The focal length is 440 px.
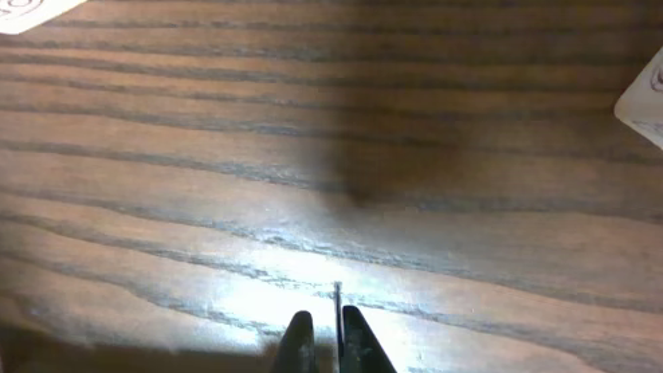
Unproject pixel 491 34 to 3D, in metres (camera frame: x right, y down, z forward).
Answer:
(0.040, -0.038, 0.110)

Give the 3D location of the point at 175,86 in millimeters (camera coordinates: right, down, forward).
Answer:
(-44, -28, 122)

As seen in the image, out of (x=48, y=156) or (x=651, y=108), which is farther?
(x=48, y=156)

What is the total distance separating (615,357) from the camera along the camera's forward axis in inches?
4.81

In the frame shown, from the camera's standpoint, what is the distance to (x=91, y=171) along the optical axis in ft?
0.427

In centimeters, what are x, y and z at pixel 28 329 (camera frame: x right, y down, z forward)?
(-10.4, 4.9, 14.5)

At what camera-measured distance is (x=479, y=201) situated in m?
0.118

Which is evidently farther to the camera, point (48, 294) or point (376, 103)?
point (48, 294)

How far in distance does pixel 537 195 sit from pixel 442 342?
5.0 cm

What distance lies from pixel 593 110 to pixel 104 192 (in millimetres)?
139

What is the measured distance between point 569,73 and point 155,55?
0.110 m

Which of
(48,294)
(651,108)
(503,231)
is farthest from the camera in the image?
(48,294)

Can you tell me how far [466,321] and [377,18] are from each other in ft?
0.285

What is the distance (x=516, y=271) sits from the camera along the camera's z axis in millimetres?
121

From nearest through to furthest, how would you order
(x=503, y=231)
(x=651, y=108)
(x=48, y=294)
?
(x=651, y=108) < (x=503, y=231) < (x=48, y=294)

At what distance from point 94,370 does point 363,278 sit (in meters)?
0.099

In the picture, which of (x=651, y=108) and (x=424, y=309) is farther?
(x=424, y=309)

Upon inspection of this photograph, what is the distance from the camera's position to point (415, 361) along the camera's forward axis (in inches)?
5.10

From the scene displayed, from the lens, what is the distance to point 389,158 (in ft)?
0.390

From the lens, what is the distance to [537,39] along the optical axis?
109 millimetres

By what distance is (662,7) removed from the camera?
4.11 inches

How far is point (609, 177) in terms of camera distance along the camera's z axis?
113 mm

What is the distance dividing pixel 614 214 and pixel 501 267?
31 mm
